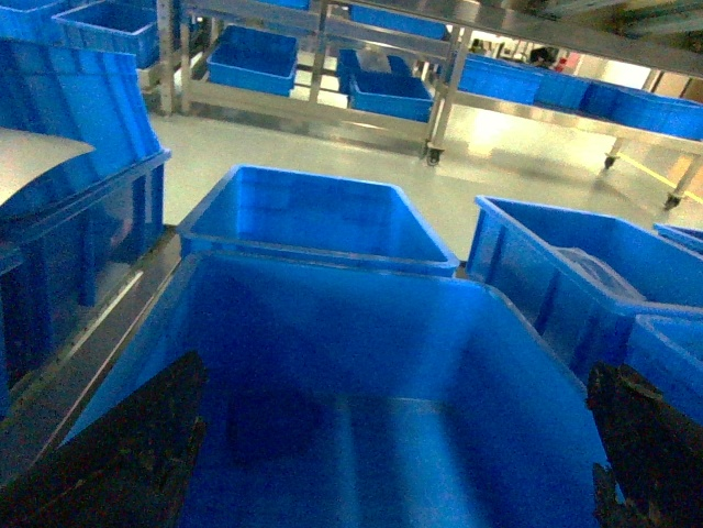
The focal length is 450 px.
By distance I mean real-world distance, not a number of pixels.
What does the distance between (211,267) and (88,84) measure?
353 mm

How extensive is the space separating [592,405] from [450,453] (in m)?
0.390

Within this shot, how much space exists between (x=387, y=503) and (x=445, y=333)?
183 millimetres

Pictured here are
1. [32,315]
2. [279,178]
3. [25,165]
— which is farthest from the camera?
[279,178]

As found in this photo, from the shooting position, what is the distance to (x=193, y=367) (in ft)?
0.308

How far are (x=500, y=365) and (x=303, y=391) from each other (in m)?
0.216

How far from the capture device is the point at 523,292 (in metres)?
0.715

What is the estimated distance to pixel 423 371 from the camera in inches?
20.09

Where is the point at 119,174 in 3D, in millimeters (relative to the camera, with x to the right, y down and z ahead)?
(-333, -139, 610)

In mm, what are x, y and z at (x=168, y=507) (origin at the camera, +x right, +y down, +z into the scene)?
(-35, 42, 80)

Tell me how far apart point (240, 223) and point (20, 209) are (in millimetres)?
455

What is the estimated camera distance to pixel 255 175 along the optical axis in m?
0.848

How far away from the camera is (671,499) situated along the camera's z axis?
74mm

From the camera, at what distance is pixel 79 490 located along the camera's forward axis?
63 millimetres

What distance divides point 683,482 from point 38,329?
545 mm

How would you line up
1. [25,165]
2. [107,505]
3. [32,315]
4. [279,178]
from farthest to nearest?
1. [279,178]
2. [32,315]
3. [25,165]
4. [107,505]

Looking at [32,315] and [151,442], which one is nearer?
[151,442]

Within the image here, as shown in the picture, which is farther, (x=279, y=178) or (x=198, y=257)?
(x=279, y=178)

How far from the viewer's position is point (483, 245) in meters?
0.881

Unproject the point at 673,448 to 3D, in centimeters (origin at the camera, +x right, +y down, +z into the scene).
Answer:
(5.3, 2.9, 7.4)

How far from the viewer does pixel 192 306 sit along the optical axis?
396 millimetres

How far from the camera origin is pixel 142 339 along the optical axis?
0.296m

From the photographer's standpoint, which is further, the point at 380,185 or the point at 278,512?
the point at 380,185
